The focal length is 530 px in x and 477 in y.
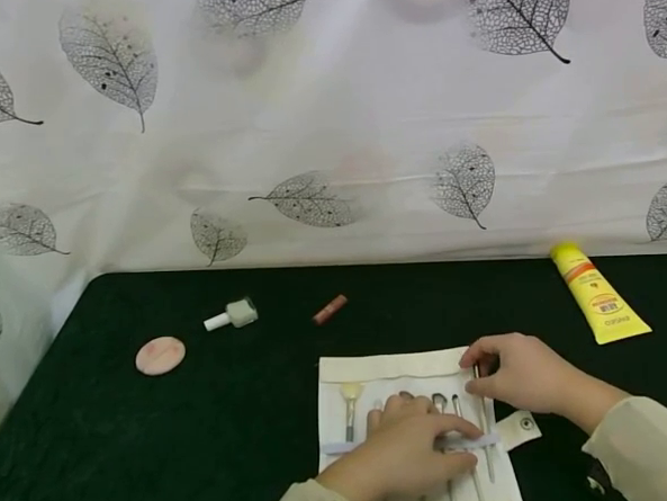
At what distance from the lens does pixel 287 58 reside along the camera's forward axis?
53.0 cm

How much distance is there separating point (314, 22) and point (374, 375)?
0.429 meters

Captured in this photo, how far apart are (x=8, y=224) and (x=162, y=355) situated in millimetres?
266

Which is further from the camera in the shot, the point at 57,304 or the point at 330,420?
the point at 57,304

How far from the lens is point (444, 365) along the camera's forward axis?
2.037 ft

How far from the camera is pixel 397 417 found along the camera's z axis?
1.789 ft

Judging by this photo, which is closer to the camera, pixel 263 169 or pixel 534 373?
pixel 534 373

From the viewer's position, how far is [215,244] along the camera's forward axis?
2.407 feet

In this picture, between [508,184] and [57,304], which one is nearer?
[508,184]

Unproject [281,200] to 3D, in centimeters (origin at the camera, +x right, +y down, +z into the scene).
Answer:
(-6.6, -7.0, 66.2)

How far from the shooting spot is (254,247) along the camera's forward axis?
2.403 ft

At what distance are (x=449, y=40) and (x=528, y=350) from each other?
1.121 ft

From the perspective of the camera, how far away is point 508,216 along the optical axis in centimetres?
65.6

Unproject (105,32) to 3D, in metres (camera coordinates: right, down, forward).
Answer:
(-0.234, -0.248, 0.527)

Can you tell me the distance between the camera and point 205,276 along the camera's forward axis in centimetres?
78.5

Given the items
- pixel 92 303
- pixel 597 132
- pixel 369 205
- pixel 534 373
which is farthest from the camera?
pixel 92 303

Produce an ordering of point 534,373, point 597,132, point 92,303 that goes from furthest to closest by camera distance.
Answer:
point 92,303 > point 597,132 > point 534,373

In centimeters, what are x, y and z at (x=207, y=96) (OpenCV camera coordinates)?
(-13.6, -18.5, 56.3)

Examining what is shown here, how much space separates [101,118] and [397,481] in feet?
1.715

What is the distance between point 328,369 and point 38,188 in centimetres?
42.9

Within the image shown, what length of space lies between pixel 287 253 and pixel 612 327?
41.3 centimetres

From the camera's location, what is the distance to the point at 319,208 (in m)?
0.674

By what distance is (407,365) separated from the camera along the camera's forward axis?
0.627 metres
